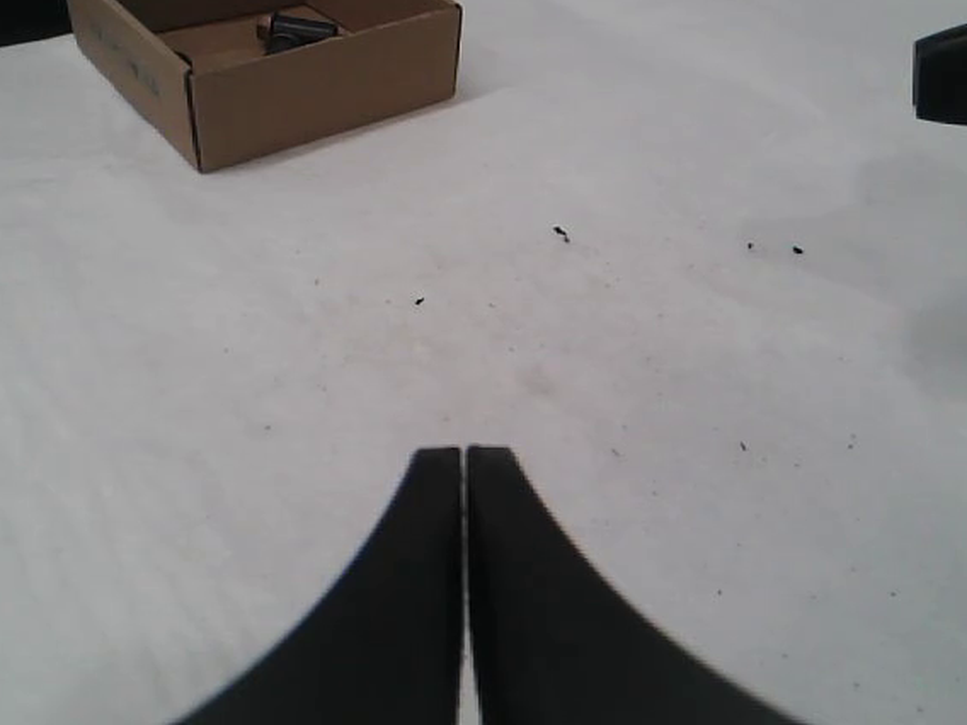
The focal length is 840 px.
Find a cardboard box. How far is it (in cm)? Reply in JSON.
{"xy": [252, 102], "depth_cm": 37.5}
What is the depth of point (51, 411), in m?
0.269
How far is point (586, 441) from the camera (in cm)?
27.5
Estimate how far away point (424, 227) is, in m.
0.361
